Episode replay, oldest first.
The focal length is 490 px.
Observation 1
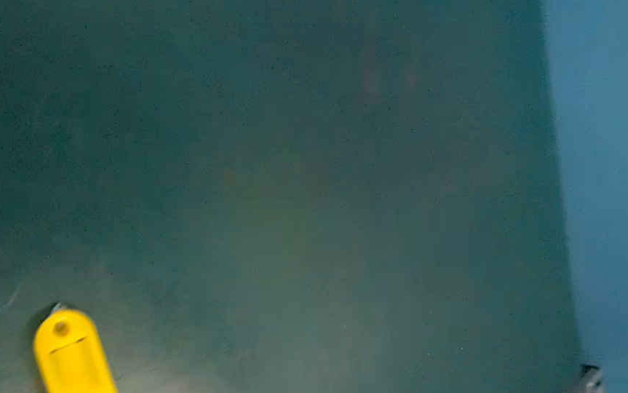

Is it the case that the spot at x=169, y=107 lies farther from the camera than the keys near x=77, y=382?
yes
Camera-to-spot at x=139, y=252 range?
0.20 m
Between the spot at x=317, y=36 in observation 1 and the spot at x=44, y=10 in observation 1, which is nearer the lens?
the spot at x=44, y=10 in observation 1
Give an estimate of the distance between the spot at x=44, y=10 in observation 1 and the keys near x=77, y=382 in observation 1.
0.13 m
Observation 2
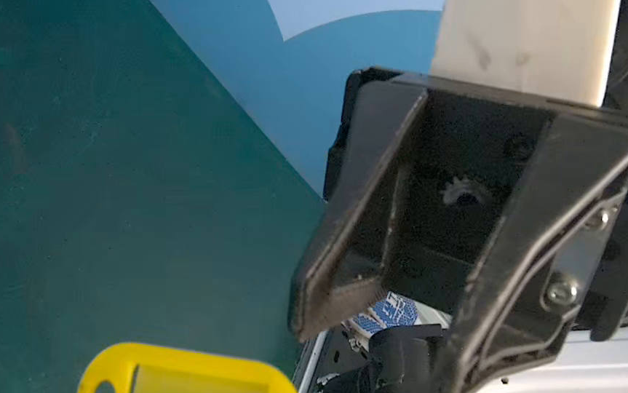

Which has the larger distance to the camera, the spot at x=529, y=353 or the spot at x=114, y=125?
the spot at x=114, y=125
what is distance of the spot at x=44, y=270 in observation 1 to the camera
0.17 m
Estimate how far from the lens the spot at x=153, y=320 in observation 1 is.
0.20 m
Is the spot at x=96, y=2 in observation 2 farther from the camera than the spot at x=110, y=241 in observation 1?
yes
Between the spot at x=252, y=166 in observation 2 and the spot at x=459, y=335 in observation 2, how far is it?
0.51 m
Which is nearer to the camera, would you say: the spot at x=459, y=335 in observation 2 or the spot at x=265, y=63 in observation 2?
the spot at x=459, y=335 in observation 2
